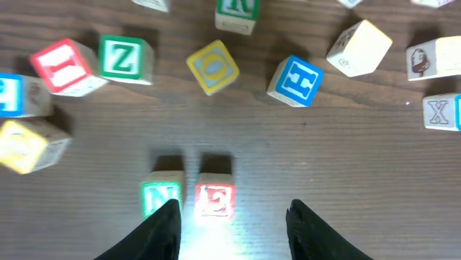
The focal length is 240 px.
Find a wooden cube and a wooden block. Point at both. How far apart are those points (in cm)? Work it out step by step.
Wooden cube: pixel (34, 143), depth ≈ 16.6 cm
Wooden block: pixel (357, 53), depth ≈ 18.0 cm
Difference across the image ≈ 24.9 cm
Depth difference = 18.0 - 16.6 = 1.4 cm
Total distance = sqrt(difference across the image^2 + depth difference^2) = sqrt(24.9^2 + 1.4^2) = 24.9 cm
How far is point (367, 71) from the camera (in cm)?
18.6
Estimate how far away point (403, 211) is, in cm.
22.9
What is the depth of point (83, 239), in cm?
20.5
